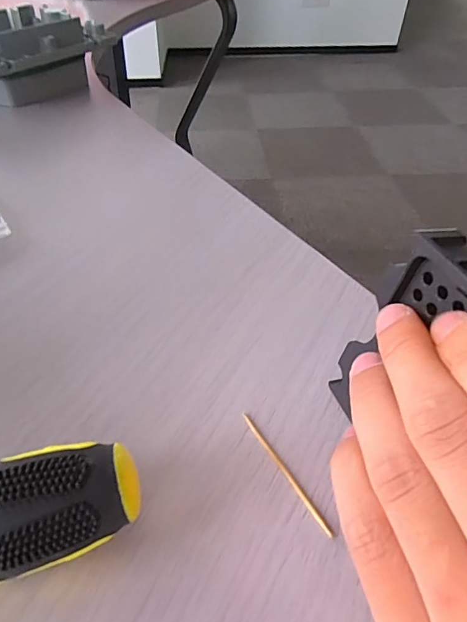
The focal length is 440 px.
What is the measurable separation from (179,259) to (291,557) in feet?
0.528

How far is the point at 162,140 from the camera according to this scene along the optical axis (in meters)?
0.357

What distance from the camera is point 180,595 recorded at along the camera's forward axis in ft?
0.438

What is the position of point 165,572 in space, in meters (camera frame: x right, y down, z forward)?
(-0.022, 0.083, 0.137)

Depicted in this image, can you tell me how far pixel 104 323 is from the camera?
0.697 ft

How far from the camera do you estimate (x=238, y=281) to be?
0.240 meters

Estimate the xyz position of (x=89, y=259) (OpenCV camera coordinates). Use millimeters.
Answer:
(-83, -30, 248)

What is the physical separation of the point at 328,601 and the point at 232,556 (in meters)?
0.031

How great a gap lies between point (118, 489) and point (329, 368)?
0.109 m

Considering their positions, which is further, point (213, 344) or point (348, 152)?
point (348, 152)

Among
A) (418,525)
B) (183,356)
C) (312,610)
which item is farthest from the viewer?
(183,356)

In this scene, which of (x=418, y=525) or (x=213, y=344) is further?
(x=213, y=344)

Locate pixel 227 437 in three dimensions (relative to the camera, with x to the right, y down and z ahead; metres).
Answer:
(-0.002, 0.049, 0.171)

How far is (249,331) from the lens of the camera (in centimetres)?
21.5

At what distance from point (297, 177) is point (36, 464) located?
176.3 centimetres

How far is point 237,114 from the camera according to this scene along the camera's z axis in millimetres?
2273

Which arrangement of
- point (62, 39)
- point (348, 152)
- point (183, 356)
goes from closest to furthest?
1. point (183, 356)
2. point (62, 39)
3. point (348, 152)

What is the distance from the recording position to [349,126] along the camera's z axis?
2.071 meters

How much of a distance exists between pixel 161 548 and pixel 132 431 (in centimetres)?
4.4

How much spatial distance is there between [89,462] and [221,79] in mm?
2769

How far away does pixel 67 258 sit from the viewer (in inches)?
9.73

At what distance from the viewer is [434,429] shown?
105 millimetres

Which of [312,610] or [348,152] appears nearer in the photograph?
[312,610]
